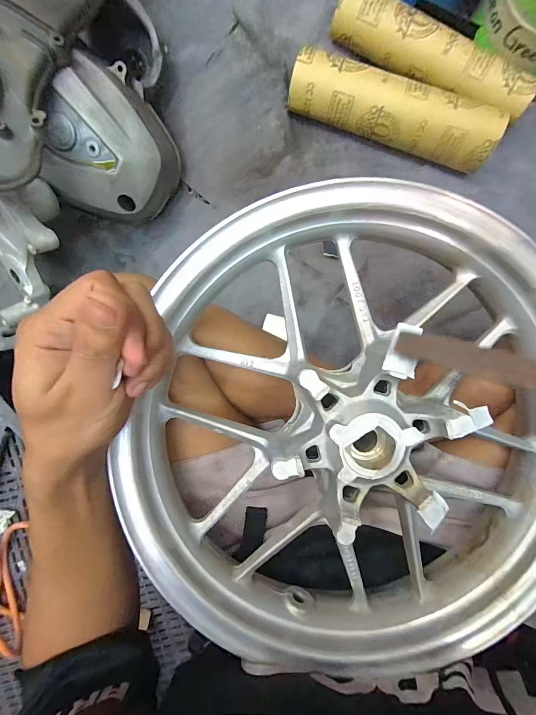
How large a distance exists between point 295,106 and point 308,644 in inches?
23.83

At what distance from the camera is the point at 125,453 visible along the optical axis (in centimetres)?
24.6

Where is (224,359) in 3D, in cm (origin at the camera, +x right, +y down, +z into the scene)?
(-3.6, 0.2, 27.6)

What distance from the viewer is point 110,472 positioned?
0.242m

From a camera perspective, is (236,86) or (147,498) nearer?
(147,498)

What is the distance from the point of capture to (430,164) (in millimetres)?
482

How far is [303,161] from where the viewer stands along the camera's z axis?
479 mm

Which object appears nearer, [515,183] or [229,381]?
[229,381]

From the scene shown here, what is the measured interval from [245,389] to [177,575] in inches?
7.14

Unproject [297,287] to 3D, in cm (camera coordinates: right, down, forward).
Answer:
(4.5, -10.5, 49.4)

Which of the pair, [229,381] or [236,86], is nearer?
[229,381]

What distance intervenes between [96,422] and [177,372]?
0.133 metres

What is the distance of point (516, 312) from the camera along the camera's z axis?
0.897 feet

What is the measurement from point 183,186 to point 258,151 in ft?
0.407

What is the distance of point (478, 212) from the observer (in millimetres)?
249

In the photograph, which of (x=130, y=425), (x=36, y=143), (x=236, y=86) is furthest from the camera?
(x=236, y=86)

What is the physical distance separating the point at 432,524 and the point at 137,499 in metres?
0.218

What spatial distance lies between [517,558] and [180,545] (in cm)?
27.6

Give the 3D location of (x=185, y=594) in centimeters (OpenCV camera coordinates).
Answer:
(-6.4, 18.2, 25.4)

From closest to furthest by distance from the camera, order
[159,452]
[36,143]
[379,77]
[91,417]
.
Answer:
[91,417], [159,452], [36,143], [379,77]

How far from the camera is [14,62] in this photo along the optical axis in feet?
1.055

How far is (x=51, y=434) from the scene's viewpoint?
0.573 ft

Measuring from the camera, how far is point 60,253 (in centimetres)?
49.1
